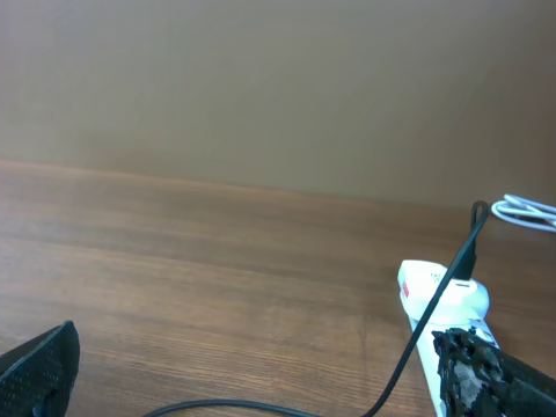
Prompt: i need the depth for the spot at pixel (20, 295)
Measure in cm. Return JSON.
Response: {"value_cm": 35.2}

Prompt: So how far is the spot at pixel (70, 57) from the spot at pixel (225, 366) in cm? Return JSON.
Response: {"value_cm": 53.0}

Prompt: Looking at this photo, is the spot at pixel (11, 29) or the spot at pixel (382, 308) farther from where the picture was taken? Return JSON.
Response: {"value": "spot at pixel (11, 29)"}

